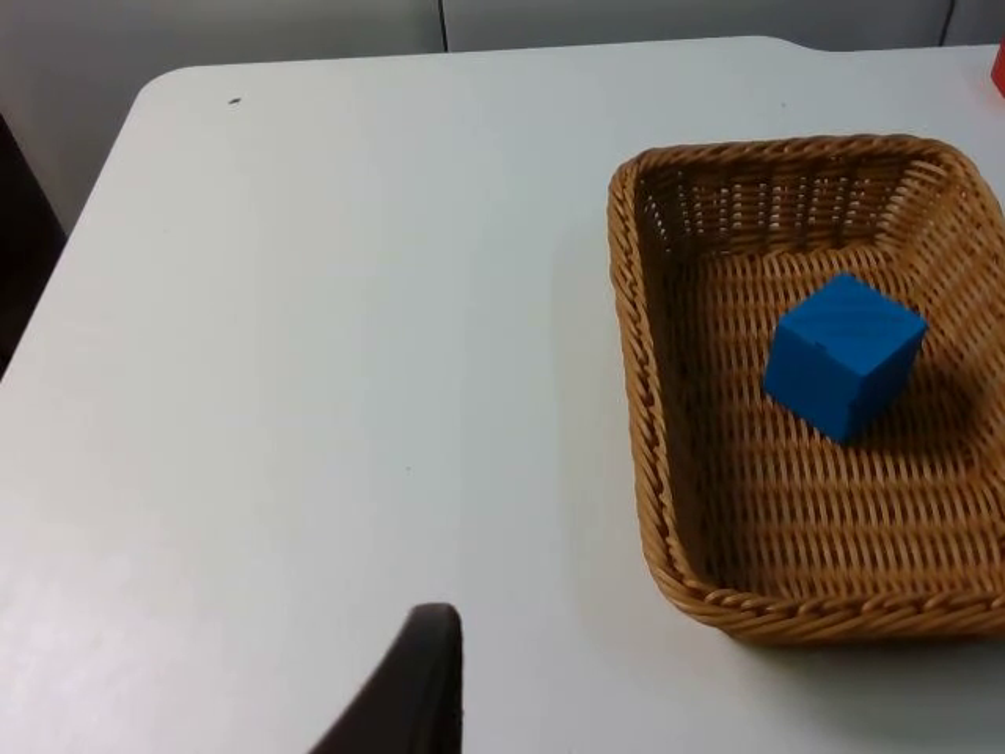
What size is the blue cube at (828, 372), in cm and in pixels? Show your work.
Physical size ≈ 7.0 cm
Edge pixels: (801, 416), (880, 293)
Size in the image = √((880 − 801)² + (416 − 293)²) = 146 px
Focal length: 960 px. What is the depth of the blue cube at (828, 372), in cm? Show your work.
Depth = focal length × physical size ÷ size in the image = 960 × 7.0 ÷ 146 = 46.0 cm
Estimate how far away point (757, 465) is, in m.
0.476
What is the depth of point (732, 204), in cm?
56.2
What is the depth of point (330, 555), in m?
0.467
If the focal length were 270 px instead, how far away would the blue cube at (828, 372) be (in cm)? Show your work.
Depth = focal length × physical size ÷ size in the image = 270 × 7.0 ÷ 146 = 12.9 cm
